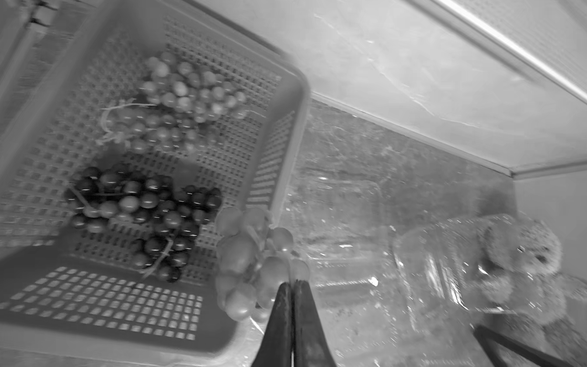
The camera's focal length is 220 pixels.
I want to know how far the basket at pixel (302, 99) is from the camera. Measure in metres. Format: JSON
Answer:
{"answer_m": 0.311}
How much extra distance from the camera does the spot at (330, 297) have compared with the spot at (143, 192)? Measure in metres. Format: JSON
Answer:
{"answer_m": 0.125}
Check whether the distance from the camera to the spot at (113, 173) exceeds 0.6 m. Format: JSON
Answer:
{"answer": false}
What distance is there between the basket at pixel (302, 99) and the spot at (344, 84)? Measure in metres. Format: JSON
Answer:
{"answer_m": 0.170}
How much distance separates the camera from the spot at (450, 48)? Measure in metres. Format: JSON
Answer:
{"answer_m": 0.324}
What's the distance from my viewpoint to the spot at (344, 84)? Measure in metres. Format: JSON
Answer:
{"answer_m": 0.435}
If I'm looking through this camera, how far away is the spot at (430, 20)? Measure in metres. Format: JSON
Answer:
{"answer_m": 0.288}
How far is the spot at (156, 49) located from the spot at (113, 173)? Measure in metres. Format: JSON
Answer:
{"answer_m": 0.185}
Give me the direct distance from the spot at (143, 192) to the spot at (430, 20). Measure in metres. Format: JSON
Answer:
{"answer_m": 0.431}
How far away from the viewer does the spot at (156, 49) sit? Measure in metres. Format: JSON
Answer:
{"answer_m": 0.315}
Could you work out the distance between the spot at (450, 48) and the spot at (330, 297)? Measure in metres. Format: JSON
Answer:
{"answer_m": 0.423}
